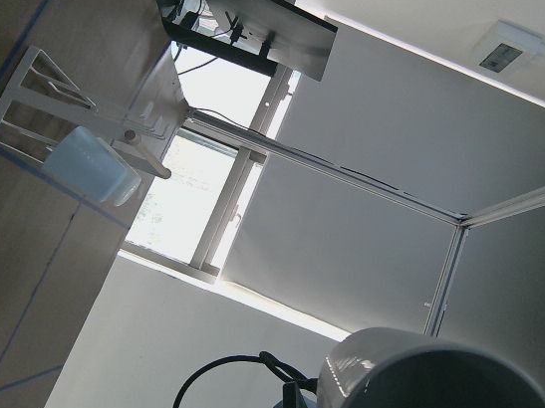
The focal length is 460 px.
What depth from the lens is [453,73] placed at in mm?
2752

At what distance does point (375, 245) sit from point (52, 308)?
1852mm

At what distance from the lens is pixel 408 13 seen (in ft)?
8.174

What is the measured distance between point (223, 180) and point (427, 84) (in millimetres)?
1366

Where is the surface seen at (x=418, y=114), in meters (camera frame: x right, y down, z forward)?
(0.869, -0.530, 2.717)

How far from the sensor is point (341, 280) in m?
2.517

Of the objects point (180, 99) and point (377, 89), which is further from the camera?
point (377, 89)

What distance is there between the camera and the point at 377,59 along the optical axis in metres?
2.746

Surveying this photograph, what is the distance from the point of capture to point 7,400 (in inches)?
38.43

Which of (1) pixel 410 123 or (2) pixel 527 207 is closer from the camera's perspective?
(2) pixel 527 207

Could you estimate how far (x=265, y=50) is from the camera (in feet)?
3.854

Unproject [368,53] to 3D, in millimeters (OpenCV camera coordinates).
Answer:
(572, -904, 2749)

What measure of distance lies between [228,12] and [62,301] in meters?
0.763

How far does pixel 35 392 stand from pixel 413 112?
2.345 metres

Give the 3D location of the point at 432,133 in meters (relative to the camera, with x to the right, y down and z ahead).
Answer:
(0.950, -0.416, 2.707)

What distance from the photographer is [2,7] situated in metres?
0.531

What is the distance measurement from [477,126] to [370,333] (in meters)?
2.765

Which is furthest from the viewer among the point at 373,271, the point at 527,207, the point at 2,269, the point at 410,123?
the point at 410,123

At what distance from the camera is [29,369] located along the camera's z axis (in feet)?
3.353

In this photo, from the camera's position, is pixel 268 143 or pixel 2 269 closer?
pixel 2 269

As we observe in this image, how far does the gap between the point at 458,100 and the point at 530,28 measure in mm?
577

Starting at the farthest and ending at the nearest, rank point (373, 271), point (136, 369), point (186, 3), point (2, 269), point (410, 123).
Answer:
point (410, 123) > point (373, 271) > point (136, 369) > point (186, 3) > point (2, 269)

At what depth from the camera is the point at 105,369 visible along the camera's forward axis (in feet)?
7.779
